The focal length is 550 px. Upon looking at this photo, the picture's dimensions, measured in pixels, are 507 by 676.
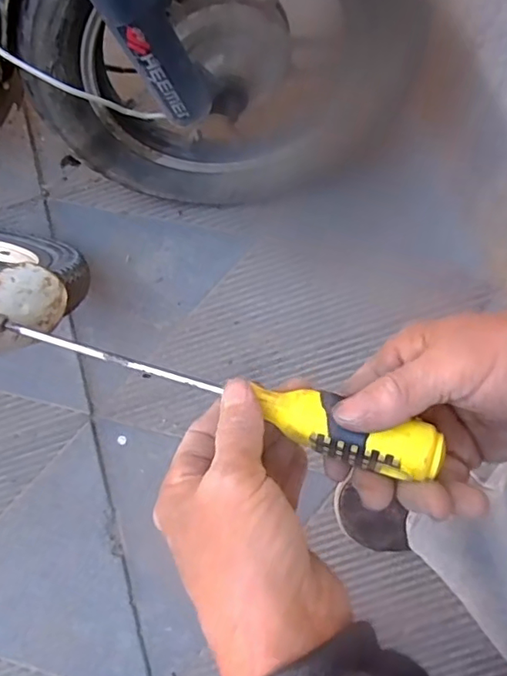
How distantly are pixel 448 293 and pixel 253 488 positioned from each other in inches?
19.23

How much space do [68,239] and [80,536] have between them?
0.34m

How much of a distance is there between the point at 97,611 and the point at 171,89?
505mm

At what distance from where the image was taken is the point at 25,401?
2.031 feet

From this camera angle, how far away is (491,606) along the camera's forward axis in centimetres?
28.6

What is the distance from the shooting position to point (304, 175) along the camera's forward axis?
0.63 metres

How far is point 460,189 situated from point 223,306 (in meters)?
0.30

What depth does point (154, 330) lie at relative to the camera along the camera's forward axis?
640mm

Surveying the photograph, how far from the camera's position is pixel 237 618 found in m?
0.20

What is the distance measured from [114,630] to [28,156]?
56.8cm

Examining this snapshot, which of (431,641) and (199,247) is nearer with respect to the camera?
(431,641)

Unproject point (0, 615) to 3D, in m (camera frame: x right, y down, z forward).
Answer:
(-0.259, 0.283, 0.565)

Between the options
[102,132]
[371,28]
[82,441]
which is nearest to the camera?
[371,28]

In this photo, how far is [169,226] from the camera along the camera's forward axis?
0.67 meters

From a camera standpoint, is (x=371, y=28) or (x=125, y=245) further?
(x=125, y=245)

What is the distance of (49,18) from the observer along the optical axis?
0.41 metres

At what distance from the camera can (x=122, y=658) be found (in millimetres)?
553

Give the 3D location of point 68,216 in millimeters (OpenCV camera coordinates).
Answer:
(-230, -152, 671)

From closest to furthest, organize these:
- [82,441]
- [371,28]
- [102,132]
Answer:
[371,28] < [102,132] < [82,441]

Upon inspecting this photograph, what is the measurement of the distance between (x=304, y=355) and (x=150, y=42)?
36.2 centimetres

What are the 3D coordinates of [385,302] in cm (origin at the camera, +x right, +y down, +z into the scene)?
(15.3, -4.1, 64.5)

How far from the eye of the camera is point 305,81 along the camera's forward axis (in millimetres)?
539
